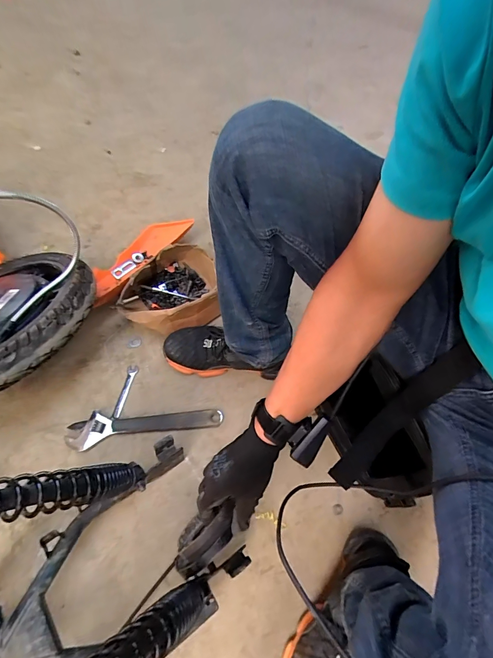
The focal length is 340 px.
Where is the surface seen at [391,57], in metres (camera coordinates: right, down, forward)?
(0.573, -1.070, 1.339)

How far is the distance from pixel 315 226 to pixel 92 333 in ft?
1.940

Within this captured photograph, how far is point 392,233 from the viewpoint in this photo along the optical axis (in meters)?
0.284

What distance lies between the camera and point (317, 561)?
22.79 inches

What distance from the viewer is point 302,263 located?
399mm

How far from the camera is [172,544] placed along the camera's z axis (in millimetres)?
594

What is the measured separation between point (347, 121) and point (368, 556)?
1209 millimetres

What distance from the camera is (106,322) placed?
0.765m

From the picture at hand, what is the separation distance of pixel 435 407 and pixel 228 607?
461 mm

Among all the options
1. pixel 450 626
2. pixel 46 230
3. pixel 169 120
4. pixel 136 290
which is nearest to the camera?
pixel 450 626

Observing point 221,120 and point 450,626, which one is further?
point 221,120

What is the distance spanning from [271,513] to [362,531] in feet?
0.515

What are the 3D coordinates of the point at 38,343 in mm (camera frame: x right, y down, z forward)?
(-324, 22, 528)

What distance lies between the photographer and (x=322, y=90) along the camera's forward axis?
3.871 ft

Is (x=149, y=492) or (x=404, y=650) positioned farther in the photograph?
(x=149, y=492)

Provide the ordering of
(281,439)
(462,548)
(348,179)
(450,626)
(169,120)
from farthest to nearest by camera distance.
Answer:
(169,120) → (281,439) → (348,179) → (462,548) → (450,626)

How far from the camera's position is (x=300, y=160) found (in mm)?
317

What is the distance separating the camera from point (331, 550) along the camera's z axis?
588mm

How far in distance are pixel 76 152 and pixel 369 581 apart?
121.7cm

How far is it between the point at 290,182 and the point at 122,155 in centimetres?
88.2

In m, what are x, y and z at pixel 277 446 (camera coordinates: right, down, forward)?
(0.039, 0.148, 0.429)

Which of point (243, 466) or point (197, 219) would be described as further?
point (197, 219)

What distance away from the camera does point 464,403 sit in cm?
36.6
